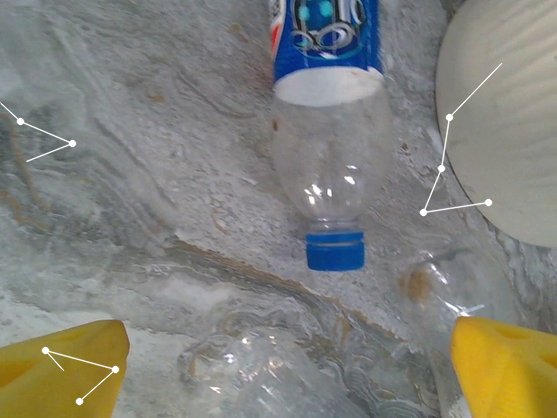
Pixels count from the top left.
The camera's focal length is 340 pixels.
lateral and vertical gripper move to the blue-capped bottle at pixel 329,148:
2 cm right and 3 cm up
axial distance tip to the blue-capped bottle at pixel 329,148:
9 cm
